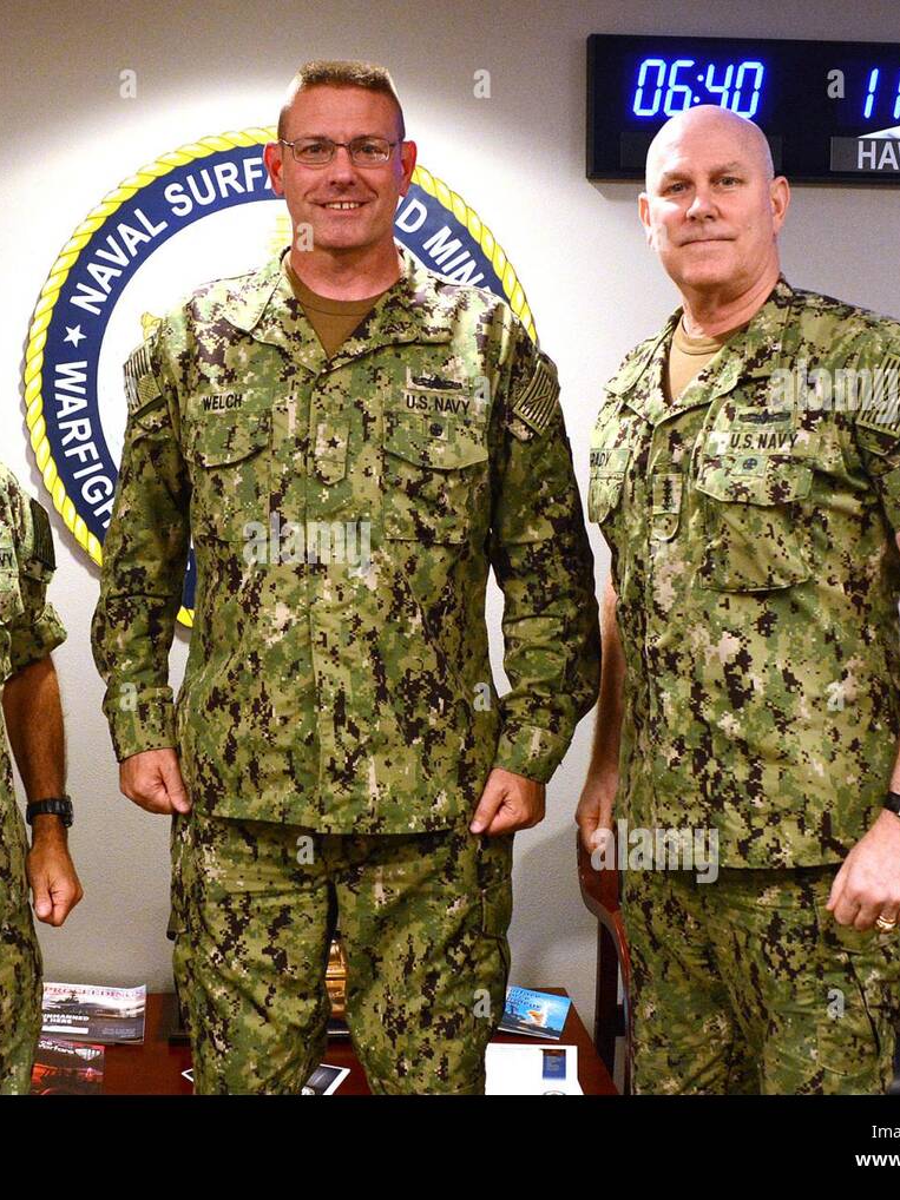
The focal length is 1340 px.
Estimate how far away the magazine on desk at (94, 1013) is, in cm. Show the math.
Edges: (41, 1011), (145, 1015)
Physical size: about 24.1 cm
Apparent size = sqrt((145 - 41)^2 + (1015 - 1011)^2) = 104 px
Distance = focal length * physical size / apparent size = 1340 * 24.1 / 104 = 310.5 cm
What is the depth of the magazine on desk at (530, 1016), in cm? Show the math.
Edges: (503, 1008), (567, 1020)
Physical size: about 14.9 cm
Apparent size = sqrt((567 - 503)^2 + (1020 - 1008)^2) = 65 px
Distance = focal length * physical size / apparent size = 1340 * 14.9 / 65 = 307.2 cm
